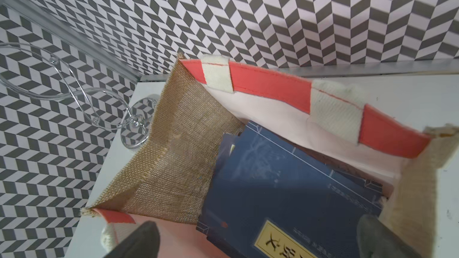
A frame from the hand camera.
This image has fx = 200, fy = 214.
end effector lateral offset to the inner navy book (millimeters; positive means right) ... 58
